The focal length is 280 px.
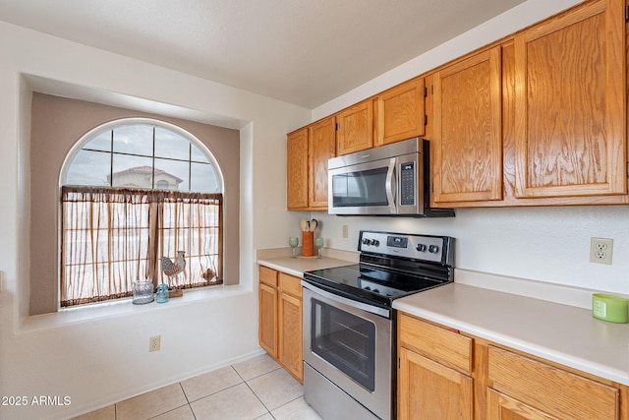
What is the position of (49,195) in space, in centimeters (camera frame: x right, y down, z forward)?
(-190, -11, 201)

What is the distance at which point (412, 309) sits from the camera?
51.9 inches

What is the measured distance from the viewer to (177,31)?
5.80ft

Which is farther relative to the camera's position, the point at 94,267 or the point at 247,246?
the point at 247,246

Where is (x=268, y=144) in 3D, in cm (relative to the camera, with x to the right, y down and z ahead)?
(-46, -66, 278)

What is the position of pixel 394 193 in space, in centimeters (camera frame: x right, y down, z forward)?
(50, -10, 173)

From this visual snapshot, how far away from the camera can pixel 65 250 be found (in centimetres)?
208

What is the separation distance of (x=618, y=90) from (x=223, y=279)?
291cm

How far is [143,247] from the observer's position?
2393 mm

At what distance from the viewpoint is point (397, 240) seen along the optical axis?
206 cm

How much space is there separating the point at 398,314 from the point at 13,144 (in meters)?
2.44

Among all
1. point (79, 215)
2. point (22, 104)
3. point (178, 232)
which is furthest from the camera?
point (178, 232)

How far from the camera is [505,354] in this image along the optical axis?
1029 millimetres

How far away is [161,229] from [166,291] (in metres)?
0.54

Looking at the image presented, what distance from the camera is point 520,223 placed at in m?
1.53

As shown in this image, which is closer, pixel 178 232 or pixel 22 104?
pixel 22 104

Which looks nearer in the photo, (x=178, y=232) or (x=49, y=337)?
(x=49, y=337)

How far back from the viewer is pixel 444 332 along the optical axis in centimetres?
121

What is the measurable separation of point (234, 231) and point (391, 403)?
6.69ft

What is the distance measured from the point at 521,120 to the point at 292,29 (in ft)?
4.52

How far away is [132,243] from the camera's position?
234cm

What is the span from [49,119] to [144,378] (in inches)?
79.4

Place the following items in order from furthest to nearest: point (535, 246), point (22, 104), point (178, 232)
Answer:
point (178, 232), point (22, 104), point (535, 246)
